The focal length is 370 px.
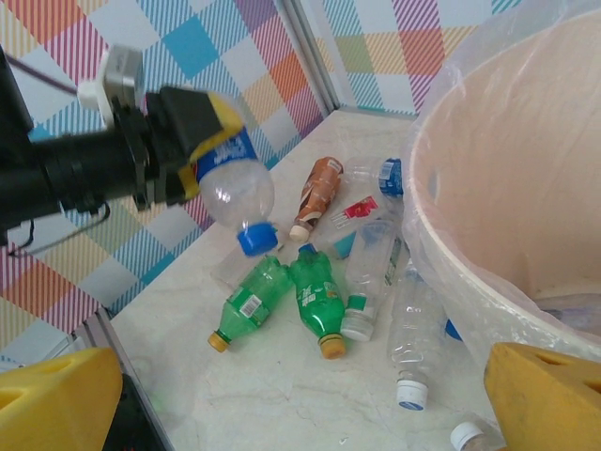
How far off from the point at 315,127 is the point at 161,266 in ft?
1.616

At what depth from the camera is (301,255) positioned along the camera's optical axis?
1.871 ft

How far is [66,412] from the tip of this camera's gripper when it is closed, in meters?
0.051

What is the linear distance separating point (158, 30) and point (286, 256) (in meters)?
0.478

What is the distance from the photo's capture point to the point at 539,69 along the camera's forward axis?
0.266 m

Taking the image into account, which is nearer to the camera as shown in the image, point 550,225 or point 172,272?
point 550,225

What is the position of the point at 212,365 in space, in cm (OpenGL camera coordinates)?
(-12.6, -21.0, -55.6)

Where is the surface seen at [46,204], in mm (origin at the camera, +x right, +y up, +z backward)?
(-177, 16, -260)

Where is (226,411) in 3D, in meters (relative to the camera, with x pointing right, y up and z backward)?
(-0.094, -0.249, -0.496)

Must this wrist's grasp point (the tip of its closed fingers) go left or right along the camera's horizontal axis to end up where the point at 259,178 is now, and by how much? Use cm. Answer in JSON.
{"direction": "left", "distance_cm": 3.1}

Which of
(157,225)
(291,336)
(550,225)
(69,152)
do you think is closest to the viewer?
(69,152)

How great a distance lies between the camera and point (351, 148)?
784mm

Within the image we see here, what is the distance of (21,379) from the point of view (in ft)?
0.240

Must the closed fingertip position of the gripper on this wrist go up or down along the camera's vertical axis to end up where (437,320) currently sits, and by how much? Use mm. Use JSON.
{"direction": "down", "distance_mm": 72}

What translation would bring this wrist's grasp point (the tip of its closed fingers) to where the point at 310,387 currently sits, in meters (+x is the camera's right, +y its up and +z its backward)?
(0.017, -0.170, -0.377)

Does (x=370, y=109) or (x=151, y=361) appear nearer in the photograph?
(x=151, y=361)

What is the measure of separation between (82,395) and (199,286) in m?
0.634

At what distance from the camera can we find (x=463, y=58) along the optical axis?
251 mm

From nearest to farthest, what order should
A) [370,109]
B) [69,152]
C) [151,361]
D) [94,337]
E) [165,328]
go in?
[69,152], [151,361], [165,328], [94,337], [370,109]

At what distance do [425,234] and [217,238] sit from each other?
0.628 m

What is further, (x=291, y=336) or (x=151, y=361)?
(x=151, y=361)

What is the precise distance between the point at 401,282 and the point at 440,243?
0.305 m

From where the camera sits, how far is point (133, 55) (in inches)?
11.27

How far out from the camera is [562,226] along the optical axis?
0.365 metres

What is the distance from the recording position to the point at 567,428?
0.220 ft

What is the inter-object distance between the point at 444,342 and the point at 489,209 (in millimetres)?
177

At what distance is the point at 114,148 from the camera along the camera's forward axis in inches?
10.78
